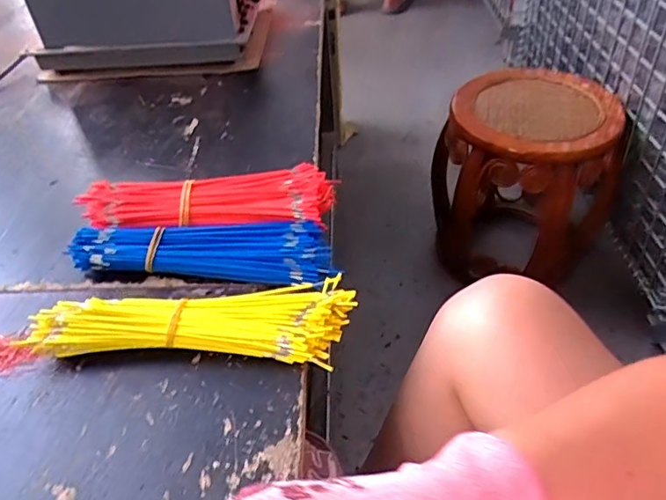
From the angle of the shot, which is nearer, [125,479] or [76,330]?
[125,479]

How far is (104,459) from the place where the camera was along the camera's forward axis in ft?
1.31

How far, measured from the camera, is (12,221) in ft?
1.98

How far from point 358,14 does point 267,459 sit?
225.8 cm

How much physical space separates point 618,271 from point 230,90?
0.79 meters

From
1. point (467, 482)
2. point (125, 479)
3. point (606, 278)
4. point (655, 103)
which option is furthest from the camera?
point (606, 278)

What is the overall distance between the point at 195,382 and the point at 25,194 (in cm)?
36.3

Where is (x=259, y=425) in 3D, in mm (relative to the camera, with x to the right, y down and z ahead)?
(-54, 131, 407)

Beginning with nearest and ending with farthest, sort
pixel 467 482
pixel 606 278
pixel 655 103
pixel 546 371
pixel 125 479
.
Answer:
pixel 467 482, pixel 125 479, pixel 546 371, pixel 655 103, pixel 606 278

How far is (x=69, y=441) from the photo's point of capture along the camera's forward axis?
1.342 ft

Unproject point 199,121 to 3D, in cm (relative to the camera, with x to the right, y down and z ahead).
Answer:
(-17.6, -16.9, 72.0)

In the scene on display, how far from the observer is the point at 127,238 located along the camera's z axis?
53.1 centimetres

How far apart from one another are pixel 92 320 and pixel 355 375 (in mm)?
684

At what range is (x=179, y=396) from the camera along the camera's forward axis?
43.0cm

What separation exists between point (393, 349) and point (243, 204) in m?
0.64

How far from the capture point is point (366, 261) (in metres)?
1.24

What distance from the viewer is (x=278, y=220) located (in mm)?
541

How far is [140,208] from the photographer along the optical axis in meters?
0.56

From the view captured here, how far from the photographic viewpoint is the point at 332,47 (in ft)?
4.33

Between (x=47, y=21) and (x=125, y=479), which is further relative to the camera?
(x=47, y=21)

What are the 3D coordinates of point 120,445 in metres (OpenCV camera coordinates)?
(-0.157, 0.145, 0.405)

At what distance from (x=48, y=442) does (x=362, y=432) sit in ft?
2.17

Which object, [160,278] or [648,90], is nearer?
[160,278]
